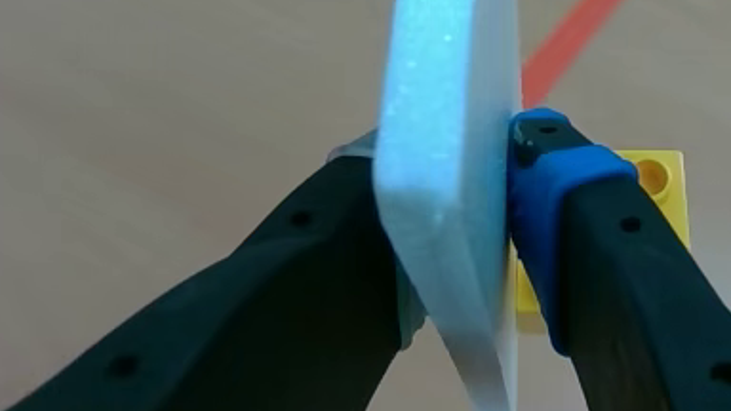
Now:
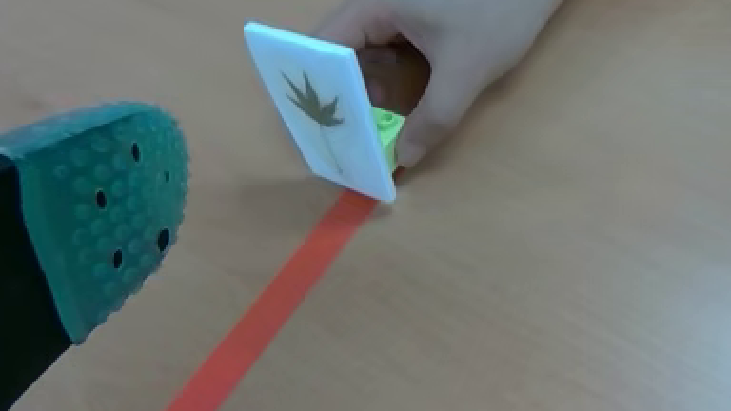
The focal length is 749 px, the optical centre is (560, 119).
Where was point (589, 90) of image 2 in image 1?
hidden
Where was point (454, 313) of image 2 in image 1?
out of view
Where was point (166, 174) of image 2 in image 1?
on the gripper
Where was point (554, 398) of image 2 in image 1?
out of view
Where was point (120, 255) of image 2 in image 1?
on the gripper
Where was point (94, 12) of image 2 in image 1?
out of view
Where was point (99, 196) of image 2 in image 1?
on the gripper
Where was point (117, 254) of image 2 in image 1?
on the gripper
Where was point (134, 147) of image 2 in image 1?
on the gripper
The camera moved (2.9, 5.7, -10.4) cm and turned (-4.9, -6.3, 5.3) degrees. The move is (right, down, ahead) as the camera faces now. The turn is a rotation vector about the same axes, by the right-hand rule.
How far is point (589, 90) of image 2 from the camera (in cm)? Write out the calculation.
Same point in image 1: hidden, so can't triangulate
Depth by eye ~ 41.2 cm
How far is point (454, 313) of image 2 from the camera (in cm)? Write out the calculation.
Same point in image 1: out of view, so can't triangulate
Depth by eye ~ 34.3 cm
